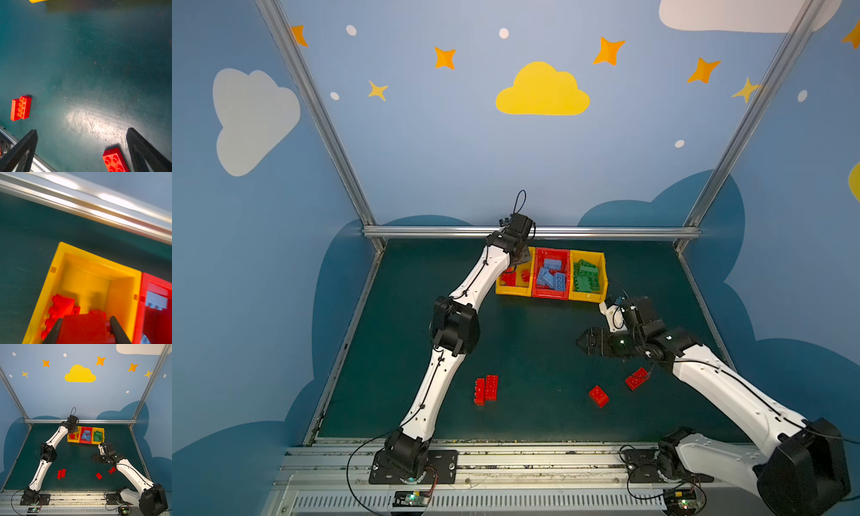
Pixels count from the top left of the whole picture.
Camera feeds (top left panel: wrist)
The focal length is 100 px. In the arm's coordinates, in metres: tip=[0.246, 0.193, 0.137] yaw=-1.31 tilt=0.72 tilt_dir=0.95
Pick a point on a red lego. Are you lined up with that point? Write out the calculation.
Red lego: pixel (114, 161)
Spot straight below the gripper: (105, 109)
Offset right in the picture ~ 0.018 m
Offset up in the picture ~ -0.081 m
Picture right, in the arm's axes = (cos(yaw), sin(yaw)) = (cos(-1.31), sin(-1.31)) = (0.258, -0.966)
Picture up, in the arm's axes = (-sin(yaw), cos(yaw)) = (0.966, 0.258)
Move = offset right * picture right + offset up * picture up = 0.018 * (0.258, -0.966) + (-0.081) * (0.966, 0.258) = (-0.074, -0.038) m
Goal = tip + move = (0.246, 0.193) + (-0.074, -0.038) = (0.172, 0.155) m
Length of the move = sqrt((-0.074)**2 + (-0.038)**2) = 0.083 m
Lined up (within 0.02 m)? 0.083 >= 0.02, so no
